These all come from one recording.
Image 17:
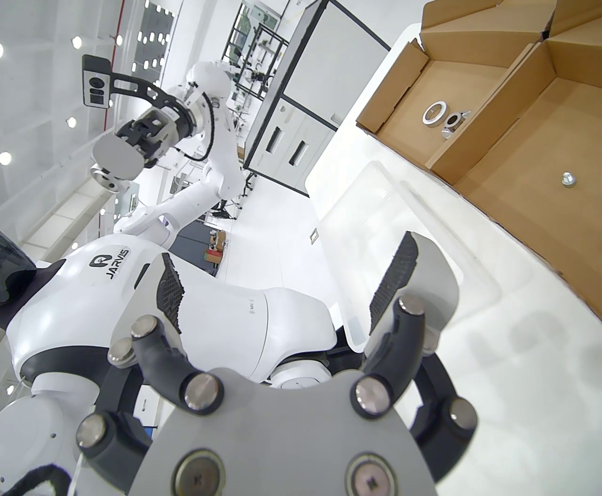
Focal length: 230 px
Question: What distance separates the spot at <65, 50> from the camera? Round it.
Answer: 3.5 metres

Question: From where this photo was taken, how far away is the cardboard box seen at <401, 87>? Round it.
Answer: 0.5 metres

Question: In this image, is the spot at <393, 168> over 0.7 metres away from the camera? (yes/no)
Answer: no

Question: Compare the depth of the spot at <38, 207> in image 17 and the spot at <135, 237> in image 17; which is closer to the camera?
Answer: the spot at <135, 237> in image 17

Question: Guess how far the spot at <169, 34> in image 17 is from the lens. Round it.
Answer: 4.6 metres

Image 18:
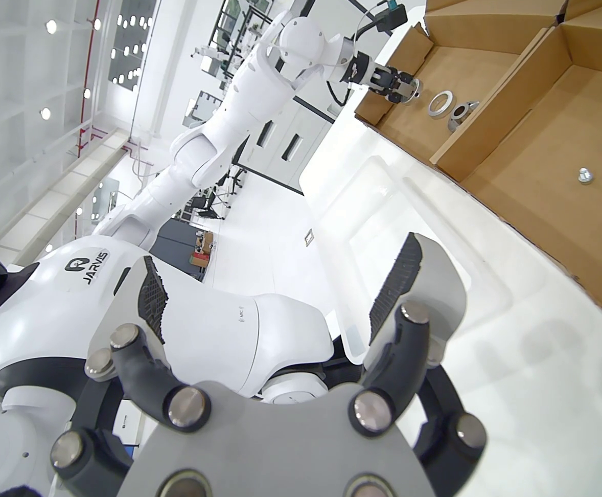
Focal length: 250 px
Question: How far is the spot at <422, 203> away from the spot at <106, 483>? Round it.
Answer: 0.5 metres

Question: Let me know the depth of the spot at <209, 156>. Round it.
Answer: 0.5 metres

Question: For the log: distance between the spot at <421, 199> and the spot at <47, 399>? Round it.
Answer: 0.6 metres

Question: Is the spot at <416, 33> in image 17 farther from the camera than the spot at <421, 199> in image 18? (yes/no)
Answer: yes

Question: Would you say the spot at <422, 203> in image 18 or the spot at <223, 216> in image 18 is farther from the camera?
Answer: the spot at <223, 216> in image 18

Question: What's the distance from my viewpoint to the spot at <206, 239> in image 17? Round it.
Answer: 5.2 metres

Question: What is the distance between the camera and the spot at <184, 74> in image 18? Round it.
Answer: 4.7 metres

